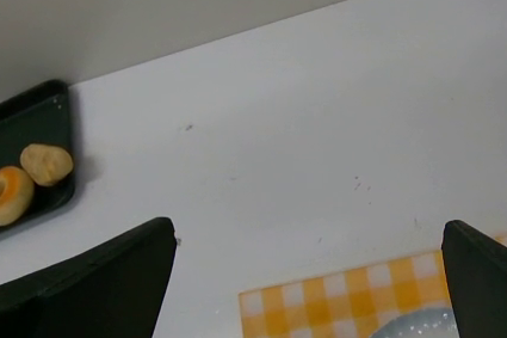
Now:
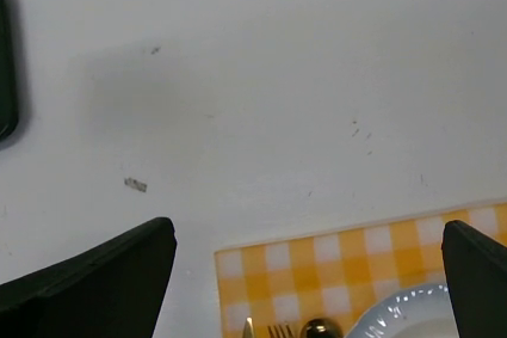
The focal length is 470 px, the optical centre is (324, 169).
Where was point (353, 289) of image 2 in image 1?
[359, 321]
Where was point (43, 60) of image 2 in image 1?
[97, 139]
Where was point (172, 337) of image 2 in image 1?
out of view
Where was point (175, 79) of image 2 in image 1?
[206, 149]
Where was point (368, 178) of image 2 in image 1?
[369, 224]
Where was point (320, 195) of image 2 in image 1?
[329, 240]
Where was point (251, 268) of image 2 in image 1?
[270, 306]
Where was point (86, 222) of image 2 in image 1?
hidden
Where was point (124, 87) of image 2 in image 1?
[163, 158]
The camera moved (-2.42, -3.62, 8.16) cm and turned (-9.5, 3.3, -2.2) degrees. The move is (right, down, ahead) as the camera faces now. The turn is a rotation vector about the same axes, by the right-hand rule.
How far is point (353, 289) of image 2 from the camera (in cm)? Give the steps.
Same point in image 1: (359, 321)
Lens distortion: small
Without the rotation = (359, 321) rotated by (9.5, -3.3, 2.2) degrees = (327, 239)
Shift in y = 239 - 289 = -50 px
Pixels from centre = 239 - 169 = 70 px
Depth = (focal length * move down - pixels from centre * move ahead) / shift = (470 * (-3.62) - 70 * 8.16) / (-50) = (-1701.4 - 571.2) / (-50) = -2272.6 / (-50) = 45.5 cm
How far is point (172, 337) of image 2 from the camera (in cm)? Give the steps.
Same point in image 1: out of view, so can't triangulate
Depth by eye ~ 48.3 cm
